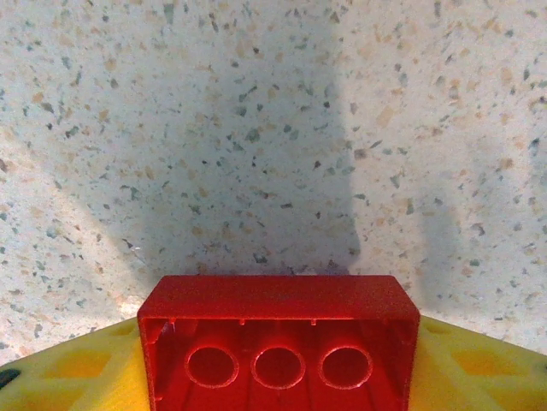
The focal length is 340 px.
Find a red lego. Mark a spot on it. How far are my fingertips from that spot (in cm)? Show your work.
Where the fingertips would meet: pixel (279, 333), depth: about 9.3 cm
Red lego: pixel (257, 342), depth: about 8.0 cm
Ahead = object depth - fingertip depth = 8.0 - 9.3 = -1.3 cm
Right of the fingertips: about -0.5 cm
Down from the fingertips: about -0.3 cm
Straight-line distance = sqrt(ahead^2 + right^2 + down^2) = sqrt((-1.3)^2 + (-0.5)^2 + (-0.3)^2) = 1.4 cm
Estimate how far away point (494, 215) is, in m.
0.095
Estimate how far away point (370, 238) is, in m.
0.097
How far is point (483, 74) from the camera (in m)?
0.085
